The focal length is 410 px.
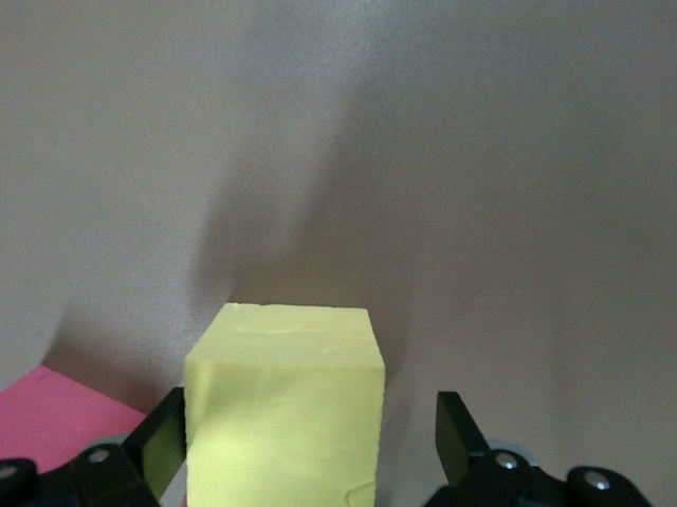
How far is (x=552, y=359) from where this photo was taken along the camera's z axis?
0.645 ft

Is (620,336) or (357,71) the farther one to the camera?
(620,336)

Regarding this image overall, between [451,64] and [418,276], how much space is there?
0.298 ft

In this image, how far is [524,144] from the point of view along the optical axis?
0.176m

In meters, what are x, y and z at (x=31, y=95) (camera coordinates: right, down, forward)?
(-0.127, -0.066, 0.166)

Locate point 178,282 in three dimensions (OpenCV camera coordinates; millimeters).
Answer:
(-73, 11, 183)

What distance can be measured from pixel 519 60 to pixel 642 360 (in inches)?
6.05

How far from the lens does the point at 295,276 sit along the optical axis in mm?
184

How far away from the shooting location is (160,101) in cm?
16.8

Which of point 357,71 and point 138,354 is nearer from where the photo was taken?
point 357,71

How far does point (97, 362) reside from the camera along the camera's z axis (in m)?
0.190

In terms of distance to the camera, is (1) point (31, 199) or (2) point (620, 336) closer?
(1) point (31, 199)

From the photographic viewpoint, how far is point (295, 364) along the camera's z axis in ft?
0.423

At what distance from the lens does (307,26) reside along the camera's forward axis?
0.164m

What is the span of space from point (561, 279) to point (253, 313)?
0.140 m

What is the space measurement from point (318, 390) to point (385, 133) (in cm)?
10.7

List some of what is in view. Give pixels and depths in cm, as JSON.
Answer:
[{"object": "yellow cube", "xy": [284, 406], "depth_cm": 13.1}]

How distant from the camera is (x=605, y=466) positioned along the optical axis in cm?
20.9
